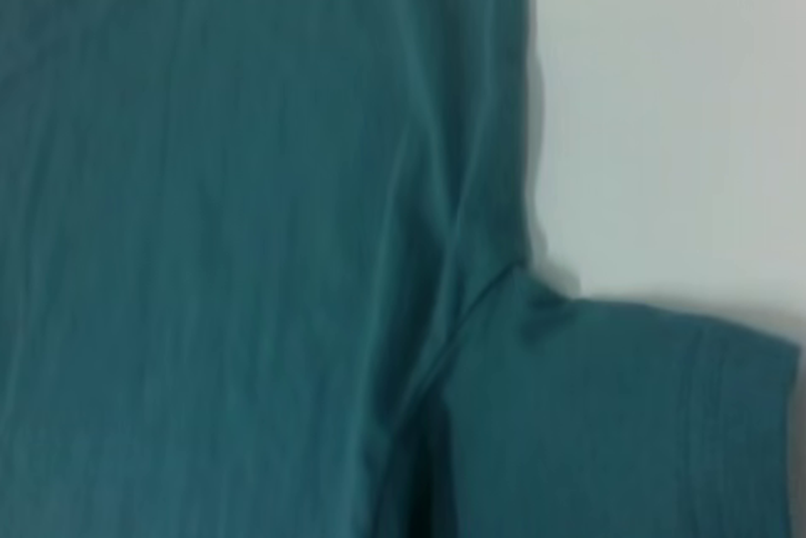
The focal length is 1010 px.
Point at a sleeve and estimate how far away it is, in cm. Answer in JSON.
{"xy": [590, 481], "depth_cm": 23.7}
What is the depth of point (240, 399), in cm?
32.9
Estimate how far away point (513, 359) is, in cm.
26.2
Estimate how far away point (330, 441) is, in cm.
29.7
